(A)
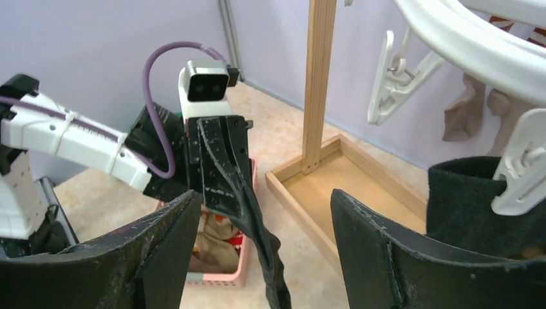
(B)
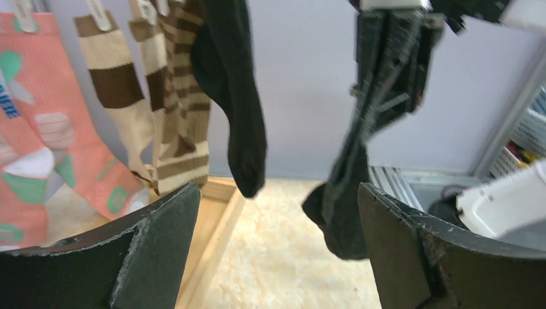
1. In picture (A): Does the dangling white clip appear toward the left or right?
right
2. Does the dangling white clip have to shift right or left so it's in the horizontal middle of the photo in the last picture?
right
